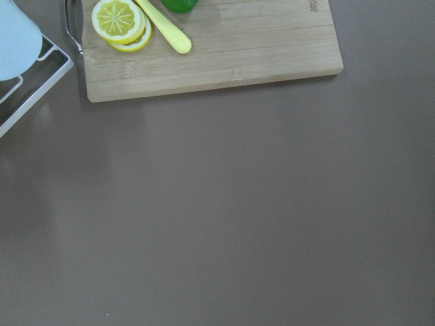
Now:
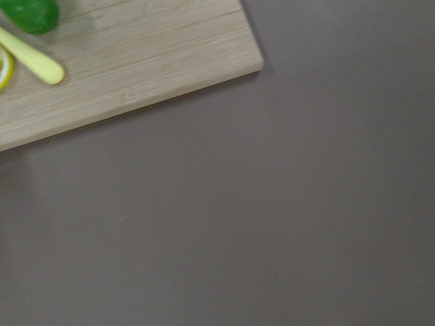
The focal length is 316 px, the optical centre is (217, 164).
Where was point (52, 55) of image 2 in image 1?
[184, 31]
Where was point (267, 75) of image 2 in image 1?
[344, 79]
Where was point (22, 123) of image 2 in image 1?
[151, 79]
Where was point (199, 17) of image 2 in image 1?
[300, 24]
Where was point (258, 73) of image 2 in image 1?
[336, 75]
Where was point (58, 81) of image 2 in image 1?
[185, 52]
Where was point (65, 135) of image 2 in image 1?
[179, 96]
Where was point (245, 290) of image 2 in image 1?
[304, 244]
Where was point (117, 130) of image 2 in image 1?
[220, 99]
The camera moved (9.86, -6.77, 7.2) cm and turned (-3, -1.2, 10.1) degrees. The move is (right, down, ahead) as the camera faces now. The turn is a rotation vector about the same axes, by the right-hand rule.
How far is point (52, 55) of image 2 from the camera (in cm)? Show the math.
In image 1: (184, 31)
Lens distortion: small
Corrected for the turn = (184, 31) rotated by (3, 1.2, -10.1) degrees = (165, 19)
Shift in x = 165 - 52 = 113 px
Pixels from centre = 165 - 217 = -52 px
Depth = (focal length * move right - pixels from centre * move ahead) / shift = (316 * 9.86 - (-52) * 7.2) / 113 = (3115.76 - (-374.4)) / 113 = 3490.16 / 113 = 30.9 cm
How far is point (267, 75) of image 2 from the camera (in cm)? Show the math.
In image 1: (344, 79)
Lens distortion: small
Corrected for the turn = (344, 79) rotated by (3, 1.2, -10.1) degrees = (335, 38)
Shift in x = 335 - 267 = 68 px
Pixels from centre = 335 - 217 = 118 px
Depth = (focal length * move right - pixels from centre * move ahead) / shift = (316 * 9.86 - 118 * 7.2) / 68 = (3115.76 - 849.6) / 68 = 2266.16 / 68 = 33.3 cm
